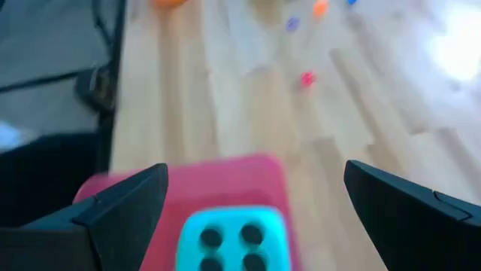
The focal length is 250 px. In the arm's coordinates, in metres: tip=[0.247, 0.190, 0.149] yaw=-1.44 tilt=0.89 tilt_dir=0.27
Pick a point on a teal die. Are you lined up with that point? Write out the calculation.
Teal die: at (234, 240)
Where the gripper would land if lowered vertically: (273, 214)
Offset right in the image ≈ -0.029 m
Offset up in the image ≈ -0.017 m
Image right, in the arm's axes = (cos(yaw), sin(yaw)) = (cos(-1.44), sin(-1.44)) = (0.130, -0.991)
Image up, in the arm's axes = (-sin(yaw), cos(yaw)) = (0.991, 0.130)
Move = offset right × image right + offset up × image up = -0.029 × (0.130, -0.991) + (-0.017) × (0.991, 0.130) = (-0.021, 0.027) m
New position = tip + move = (0.247, 0.190) + (-0.021, 0.027) = (0.226, 0.217) m
Length of the move = √((-0.021)² + 0.027²) = 0.034 m
Lined up (within 0.02 m)? 0.034 ≥ 0.02, so no
